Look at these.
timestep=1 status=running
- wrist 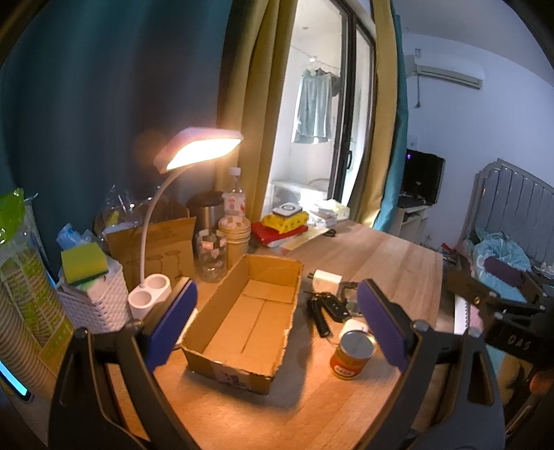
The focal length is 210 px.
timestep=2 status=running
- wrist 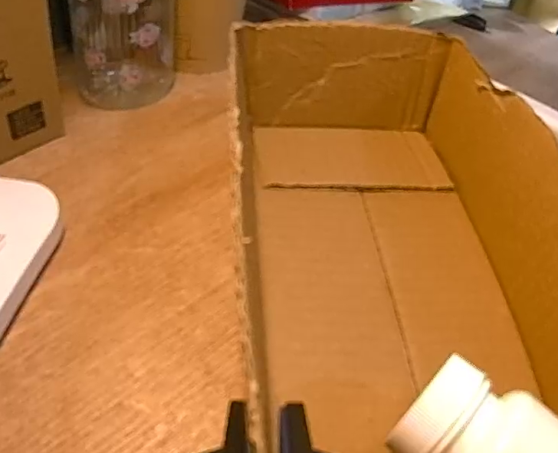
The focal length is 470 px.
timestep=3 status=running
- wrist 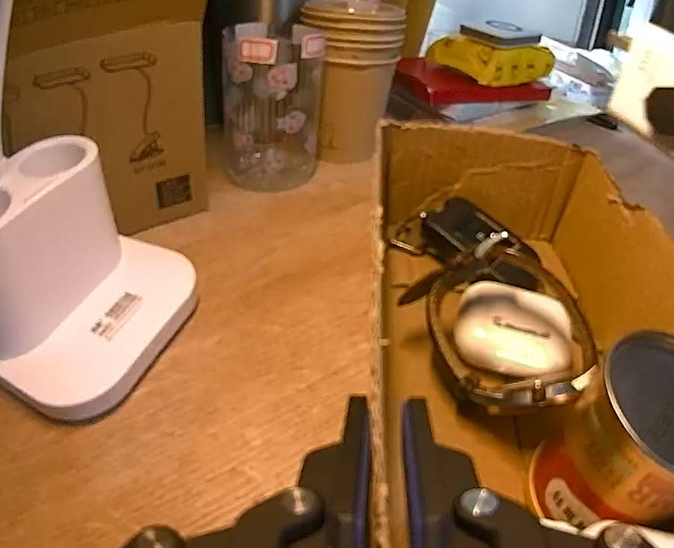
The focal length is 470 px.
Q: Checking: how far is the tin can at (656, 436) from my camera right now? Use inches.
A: 3.6 inches from the camera.
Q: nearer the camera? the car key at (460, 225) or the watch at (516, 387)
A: Pretty sure it's the watch.
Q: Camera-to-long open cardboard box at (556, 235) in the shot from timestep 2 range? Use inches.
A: Maybe 6.4 inches.
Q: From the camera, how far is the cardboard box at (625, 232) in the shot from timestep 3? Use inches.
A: Roughly 7.4 inches from the viewpoint.
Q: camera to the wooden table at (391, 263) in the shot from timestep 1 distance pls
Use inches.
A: Roughly 21.9 inches from the viewpoint.
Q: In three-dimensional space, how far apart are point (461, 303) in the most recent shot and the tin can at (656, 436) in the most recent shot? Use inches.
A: My estimate is 4.2 inches.
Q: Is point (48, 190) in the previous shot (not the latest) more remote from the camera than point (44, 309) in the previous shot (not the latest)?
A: Yes
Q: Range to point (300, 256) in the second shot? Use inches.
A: About 7.8 inches.
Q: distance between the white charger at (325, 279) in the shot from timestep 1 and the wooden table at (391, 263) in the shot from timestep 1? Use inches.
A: That's roughly 11.0 inches.
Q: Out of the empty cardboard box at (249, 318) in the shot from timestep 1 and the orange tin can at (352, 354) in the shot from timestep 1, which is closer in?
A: Closer: the orange tin can
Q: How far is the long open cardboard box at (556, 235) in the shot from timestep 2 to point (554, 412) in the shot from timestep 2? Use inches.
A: Roughly 2.7 inches.
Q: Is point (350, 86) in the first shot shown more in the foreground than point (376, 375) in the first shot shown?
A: No
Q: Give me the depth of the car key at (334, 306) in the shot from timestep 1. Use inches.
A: That's 14.8 inches.
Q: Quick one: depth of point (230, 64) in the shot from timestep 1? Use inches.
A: It's 15.7 inches away.
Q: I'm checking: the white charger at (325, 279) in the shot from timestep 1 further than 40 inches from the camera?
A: No
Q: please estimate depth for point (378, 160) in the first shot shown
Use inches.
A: About 46.3 inches from the camera.
